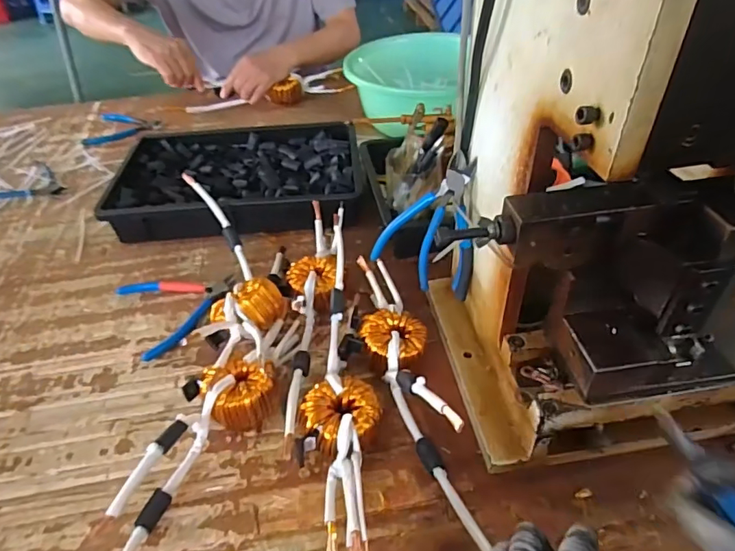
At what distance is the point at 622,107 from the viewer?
0.239 m

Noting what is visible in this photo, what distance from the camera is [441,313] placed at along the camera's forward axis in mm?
570

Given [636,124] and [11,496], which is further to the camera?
[11,496]

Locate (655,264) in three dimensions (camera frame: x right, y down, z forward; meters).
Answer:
(0.188, -0.007, 0.322)

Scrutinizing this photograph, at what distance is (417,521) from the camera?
0.413 metres

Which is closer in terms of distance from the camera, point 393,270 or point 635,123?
point 635,123

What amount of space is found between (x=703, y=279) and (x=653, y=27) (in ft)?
0.536

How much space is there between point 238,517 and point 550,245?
0.335m

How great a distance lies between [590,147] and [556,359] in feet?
0.715

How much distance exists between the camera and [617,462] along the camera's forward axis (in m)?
0.442

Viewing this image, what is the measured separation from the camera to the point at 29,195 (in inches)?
33.06

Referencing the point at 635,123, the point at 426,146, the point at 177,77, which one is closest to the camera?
the point at 635,123

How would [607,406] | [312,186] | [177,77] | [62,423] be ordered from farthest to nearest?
1. [177,77]
2. [312,186]
3. [62,423]
4. [607,406]

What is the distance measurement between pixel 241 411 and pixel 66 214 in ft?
1.828

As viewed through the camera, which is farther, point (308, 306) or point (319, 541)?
point (308, 306)

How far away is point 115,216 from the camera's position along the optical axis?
68.7cm

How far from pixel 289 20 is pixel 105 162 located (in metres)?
0.617

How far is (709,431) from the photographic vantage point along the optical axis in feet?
1.467

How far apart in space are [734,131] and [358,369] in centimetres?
38.2

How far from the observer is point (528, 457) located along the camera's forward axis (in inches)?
16.86

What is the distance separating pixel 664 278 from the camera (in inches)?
12.61

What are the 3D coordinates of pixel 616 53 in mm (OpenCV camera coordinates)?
(121, -108, 239)

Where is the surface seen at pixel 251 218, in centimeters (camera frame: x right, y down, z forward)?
(-16.7, -8.2, 70.7)
